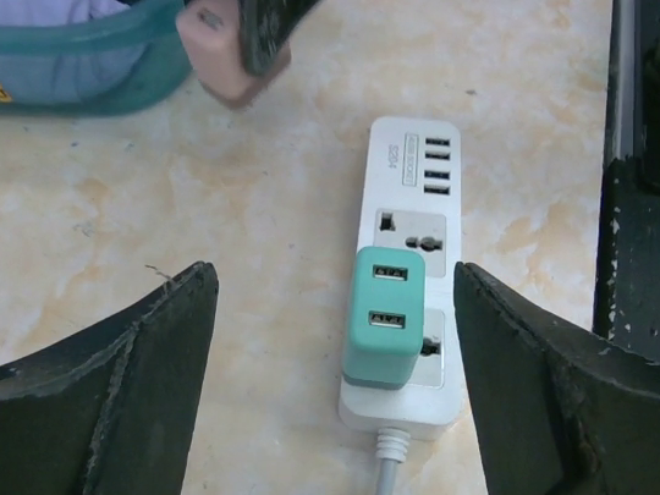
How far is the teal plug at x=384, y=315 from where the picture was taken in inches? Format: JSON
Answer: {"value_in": 7.2}
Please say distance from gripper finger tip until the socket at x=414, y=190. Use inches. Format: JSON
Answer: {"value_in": 4.9}
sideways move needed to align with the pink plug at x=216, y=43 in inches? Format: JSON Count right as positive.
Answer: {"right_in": -1.8}
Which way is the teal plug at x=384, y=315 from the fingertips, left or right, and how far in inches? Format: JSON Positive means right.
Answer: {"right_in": 0.7}
